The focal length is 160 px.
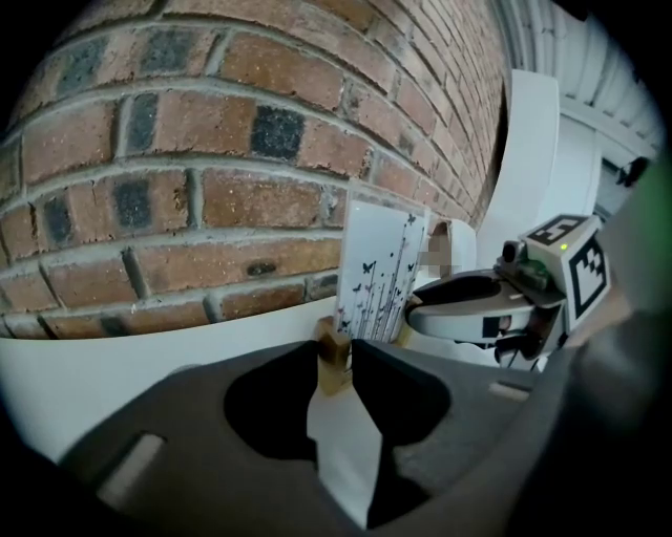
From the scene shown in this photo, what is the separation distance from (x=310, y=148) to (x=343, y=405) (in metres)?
0.218

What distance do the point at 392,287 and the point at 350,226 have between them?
0.068 metres

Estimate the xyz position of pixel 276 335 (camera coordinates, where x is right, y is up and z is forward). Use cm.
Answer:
(-5.7, -6.7, 14.2)

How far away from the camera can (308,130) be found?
11.2 centimetres

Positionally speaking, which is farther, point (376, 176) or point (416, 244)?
point (376, 176)

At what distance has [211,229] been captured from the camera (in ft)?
0.361

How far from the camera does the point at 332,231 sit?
0.189 metres

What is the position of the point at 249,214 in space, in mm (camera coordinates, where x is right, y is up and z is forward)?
(-74, 45, 124)

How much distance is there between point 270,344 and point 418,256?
6.11 inches

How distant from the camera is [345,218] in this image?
0.271 feet

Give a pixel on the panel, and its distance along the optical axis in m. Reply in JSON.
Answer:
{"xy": [381, 275], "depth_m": 0.108}

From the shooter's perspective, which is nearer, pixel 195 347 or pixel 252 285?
pixel 195 347

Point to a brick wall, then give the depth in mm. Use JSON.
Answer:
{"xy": [210, 157], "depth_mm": 84}

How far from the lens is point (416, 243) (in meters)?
0.116

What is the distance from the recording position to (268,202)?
0.422ft

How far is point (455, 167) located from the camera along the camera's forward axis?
0.303 m

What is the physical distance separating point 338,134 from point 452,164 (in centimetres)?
33.2

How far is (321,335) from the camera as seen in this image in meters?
0.104

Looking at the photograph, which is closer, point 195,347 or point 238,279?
point 195,347
